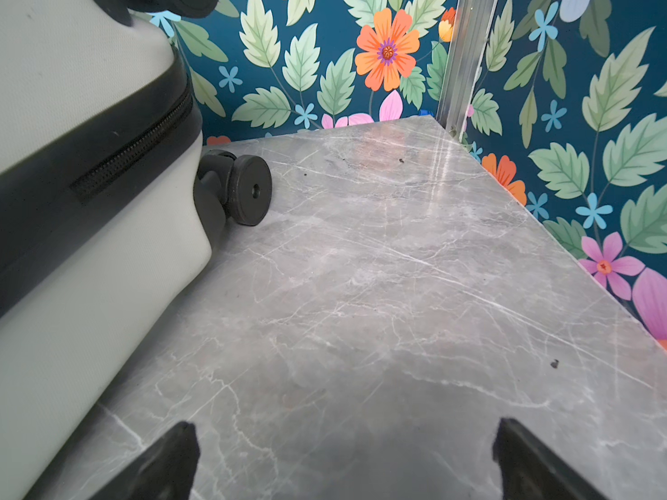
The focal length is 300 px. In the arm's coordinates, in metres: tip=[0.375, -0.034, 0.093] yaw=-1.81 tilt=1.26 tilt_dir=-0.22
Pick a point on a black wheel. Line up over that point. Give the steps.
Black wheel: pixel (248, 190)
Going straight down, the gripper lands at: (346, 494)
Gap right in the image ≈ -0.081 m
Gap up in the image ≈ 0.196 m
Image right, in the arm's axes = (cos(yaw), sin(yaw)) = (cos(-1.81), sin(-1.81)) = (-0.237, -0.972)
Image up, in the arm's axes = (-sin(yaw), cos(yaw)) = (0.972, -0.237)
Move = gap right × image right + gap up × image up = -0.081 × (-0.237, -0.972) + 0.196 × (0.972, -0.237) = (0.210, 0.032) m
New position = tip + move = (0.375, -0.034) + (0.210, 0.032) = (0.585, -0.002) m
Distance to move = √(0.210² + 0.032²) = 0.212 m
Lined up before moving (within 0.02 m)? 0.212 ≥ 0.02, so no
